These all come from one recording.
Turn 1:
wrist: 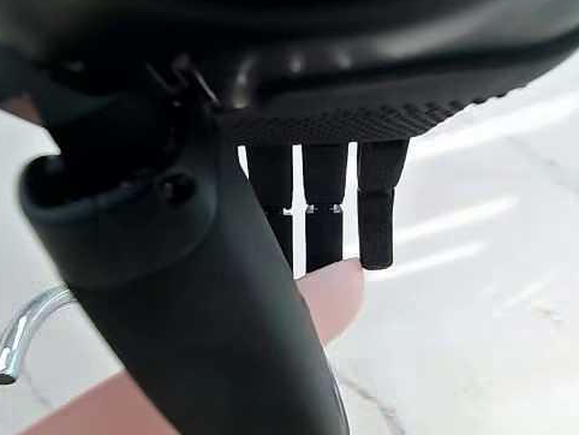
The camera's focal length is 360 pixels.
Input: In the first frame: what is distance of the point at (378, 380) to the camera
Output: 45.4 centimeters
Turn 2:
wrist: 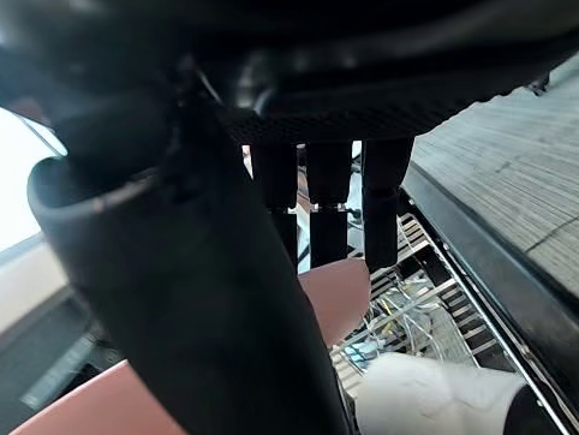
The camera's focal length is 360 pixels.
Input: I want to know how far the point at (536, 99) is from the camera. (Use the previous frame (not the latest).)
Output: 60.7 centimeters
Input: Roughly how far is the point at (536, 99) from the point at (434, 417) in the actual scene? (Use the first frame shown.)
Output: 53.4 centimeters
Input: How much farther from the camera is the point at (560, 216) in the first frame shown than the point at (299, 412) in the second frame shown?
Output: 45.0 centimeters
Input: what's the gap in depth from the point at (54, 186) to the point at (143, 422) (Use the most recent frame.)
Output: 5.0 centimeters
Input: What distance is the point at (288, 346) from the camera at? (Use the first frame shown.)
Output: 6.4 centimeters
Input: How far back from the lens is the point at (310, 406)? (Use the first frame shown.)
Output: 6.9 centimeters
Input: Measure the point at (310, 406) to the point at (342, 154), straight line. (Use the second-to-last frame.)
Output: 8.5 centimeters
